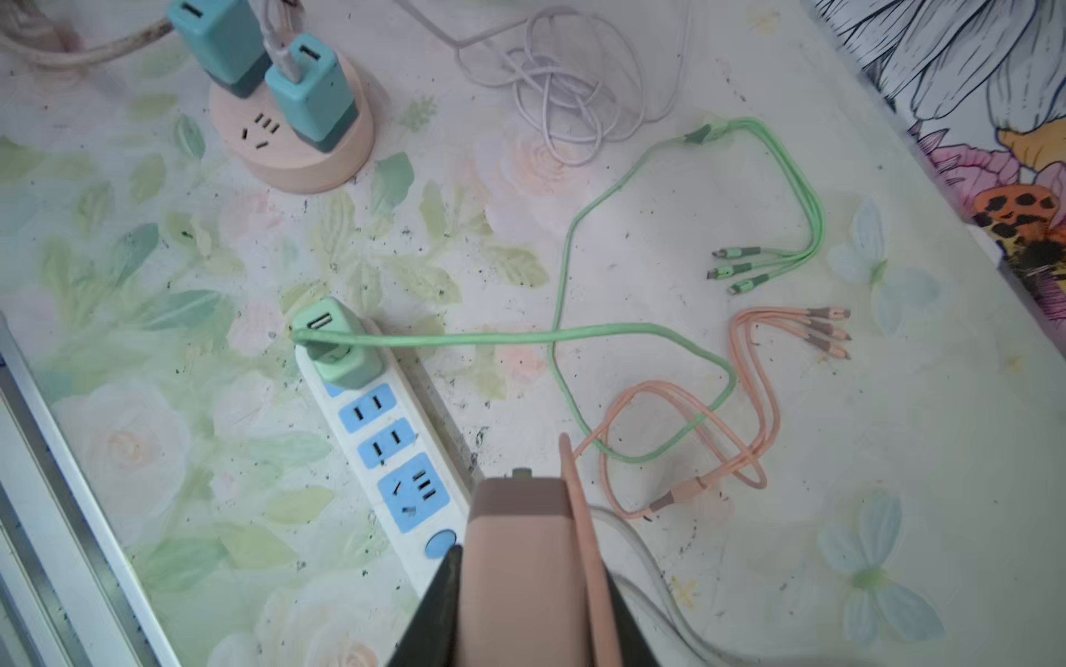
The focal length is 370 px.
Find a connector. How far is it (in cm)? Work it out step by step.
Pixel: (316, 100)
Edges: (282, 112), (344, 76)
Size in the image = sqrt((344 - 282)^2 + (112 - 76)^2) = 72 px
Real size: about 4.3 cm
Depth = focal length * real size / size in the image = 370 * 4.3 / 72 = 22.1 cm
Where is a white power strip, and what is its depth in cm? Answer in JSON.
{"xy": [401, 466], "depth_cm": 23.4}
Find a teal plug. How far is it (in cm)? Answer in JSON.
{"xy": [346, 364], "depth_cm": 19.7}
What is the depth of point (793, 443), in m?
0.302
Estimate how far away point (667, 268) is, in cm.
31.4
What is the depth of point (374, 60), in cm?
31.3
